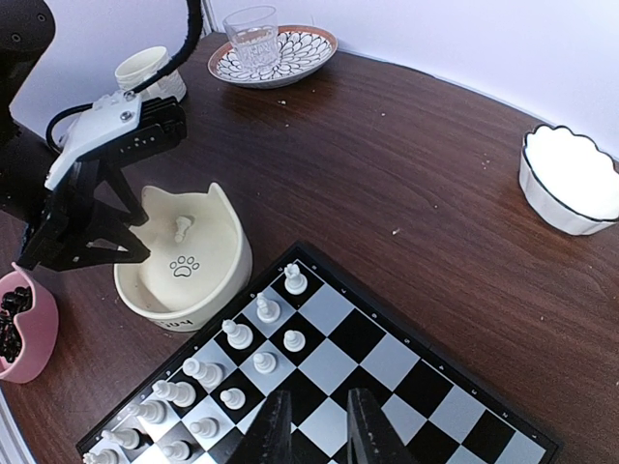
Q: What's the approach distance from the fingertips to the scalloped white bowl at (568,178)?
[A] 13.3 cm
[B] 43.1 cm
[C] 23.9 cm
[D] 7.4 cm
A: C
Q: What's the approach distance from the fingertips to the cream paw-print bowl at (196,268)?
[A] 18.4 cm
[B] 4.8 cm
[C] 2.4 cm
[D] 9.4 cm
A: A
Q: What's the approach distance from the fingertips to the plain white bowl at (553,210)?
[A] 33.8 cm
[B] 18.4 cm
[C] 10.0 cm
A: B
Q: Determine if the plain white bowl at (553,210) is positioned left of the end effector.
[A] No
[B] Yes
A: A
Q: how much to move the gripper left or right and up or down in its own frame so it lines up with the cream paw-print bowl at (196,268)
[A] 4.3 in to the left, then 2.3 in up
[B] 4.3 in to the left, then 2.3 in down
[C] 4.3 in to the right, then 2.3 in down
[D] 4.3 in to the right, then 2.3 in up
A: B
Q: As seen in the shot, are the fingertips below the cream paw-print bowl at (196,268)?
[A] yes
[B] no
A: A
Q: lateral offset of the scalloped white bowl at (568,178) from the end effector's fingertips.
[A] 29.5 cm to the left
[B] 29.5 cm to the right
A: B
